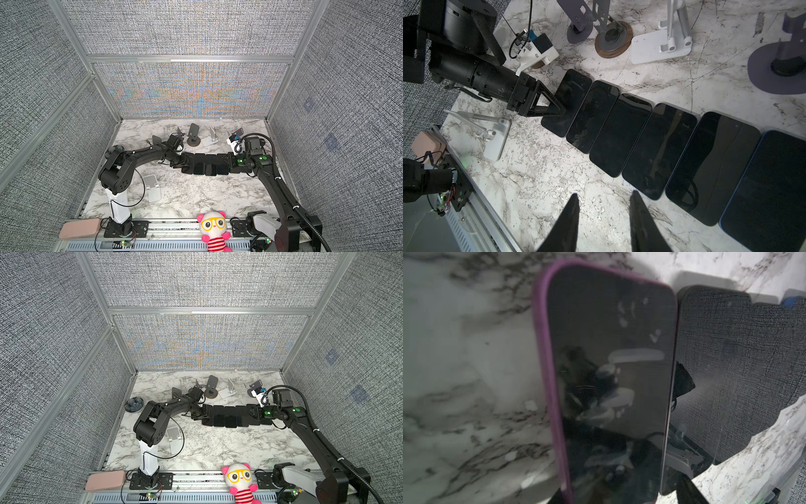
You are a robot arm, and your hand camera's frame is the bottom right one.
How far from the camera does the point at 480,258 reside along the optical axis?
0.204 ft

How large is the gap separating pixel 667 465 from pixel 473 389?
0.394ft

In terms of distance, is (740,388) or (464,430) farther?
(740,388)

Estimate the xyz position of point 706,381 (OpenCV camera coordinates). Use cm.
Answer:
(7.3, 0.2, 11.2)

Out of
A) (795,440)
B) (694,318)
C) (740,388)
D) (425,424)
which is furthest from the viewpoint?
(795,440)

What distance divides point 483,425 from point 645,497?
10.5 cm

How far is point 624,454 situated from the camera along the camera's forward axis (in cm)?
9.2

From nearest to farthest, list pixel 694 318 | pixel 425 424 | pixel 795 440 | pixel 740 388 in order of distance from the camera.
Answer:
1. pixel 425 424
2. pixel 694 318
3. pixel 740 388
4. pixel 795 440

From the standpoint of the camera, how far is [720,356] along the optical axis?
112mm

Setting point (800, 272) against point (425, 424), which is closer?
point (425, 424)

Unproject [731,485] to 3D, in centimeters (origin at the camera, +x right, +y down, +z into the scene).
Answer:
(17.9, 14.2, 21.1)

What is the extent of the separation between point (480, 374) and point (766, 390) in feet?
0.785

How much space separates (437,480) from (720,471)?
0.795 feet

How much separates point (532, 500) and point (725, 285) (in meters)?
0.169

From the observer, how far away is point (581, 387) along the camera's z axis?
7.3 centimetres

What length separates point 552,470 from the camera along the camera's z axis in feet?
0.299

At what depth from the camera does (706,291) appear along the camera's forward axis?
0.301ft

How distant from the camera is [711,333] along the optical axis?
0.102 meters

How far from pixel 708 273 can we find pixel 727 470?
0.705 feet

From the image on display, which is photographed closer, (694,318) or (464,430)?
(464,430)

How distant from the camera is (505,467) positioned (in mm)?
81

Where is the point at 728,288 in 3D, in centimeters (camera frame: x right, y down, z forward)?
(8.7, -5.9, 11.2)

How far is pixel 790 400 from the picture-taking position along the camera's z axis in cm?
20.9
